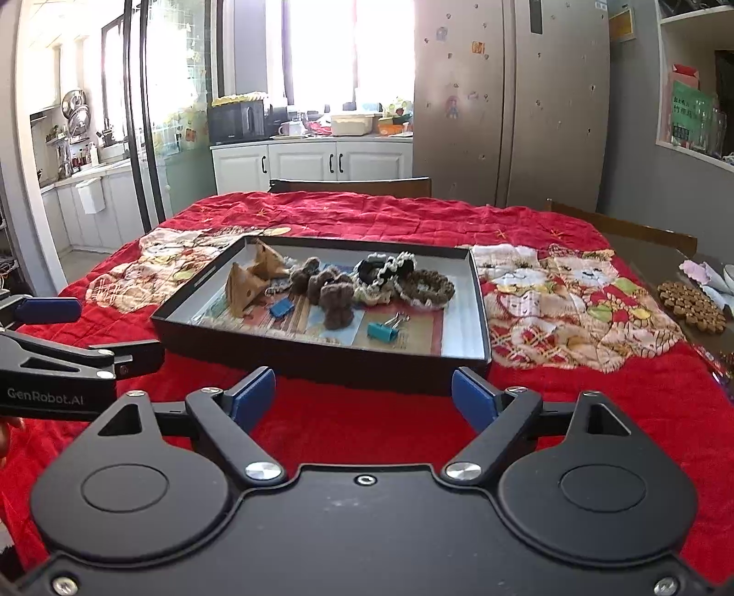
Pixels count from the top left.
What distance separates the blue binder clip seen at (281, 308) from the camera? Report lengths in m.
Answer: About 0.360 meters.
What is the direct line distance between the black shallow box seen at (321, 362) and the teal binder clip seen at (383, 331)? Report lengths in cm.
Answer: About 7.5 centimeters.
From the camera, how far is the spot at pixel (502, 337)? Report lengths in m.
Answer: About 0.330 meters.
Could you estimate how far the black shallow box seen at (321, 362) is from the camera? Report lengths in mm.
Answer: About 271 millimeters.
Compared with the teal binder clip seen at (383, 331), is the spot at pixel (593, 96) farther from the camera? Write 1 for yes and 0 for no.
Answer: 1
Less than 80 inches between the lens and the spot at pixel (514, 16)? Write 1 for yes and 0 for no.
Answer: 1
